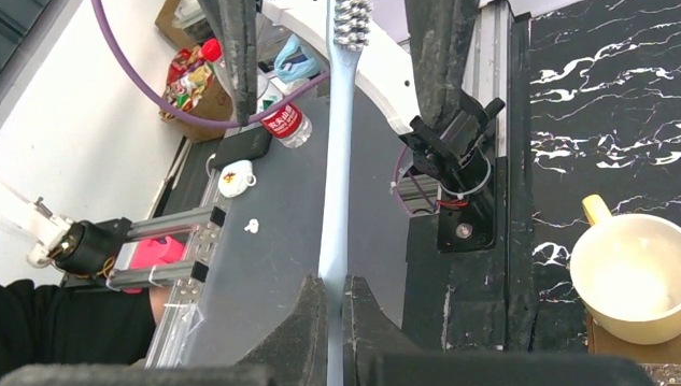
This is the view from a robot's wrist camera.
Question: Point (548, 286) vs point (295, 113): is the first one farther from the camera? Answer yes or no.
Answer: No.

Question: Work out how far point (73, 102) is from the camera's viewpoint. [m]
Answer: Approximately 2.114 meters.

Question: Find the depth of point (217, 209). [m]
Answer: It's about 0.850 meters away.

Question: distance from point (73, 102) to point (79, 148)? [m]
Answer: Close to 0.207 meters.

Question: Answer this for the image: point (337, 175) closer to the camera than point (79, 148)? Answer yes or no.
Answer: Yes.

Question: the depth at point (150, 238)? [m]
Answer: That's 0.939 meters.

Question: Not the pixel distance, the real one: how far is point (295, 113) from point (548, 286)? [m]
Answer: Straight line: 0.496 meters.

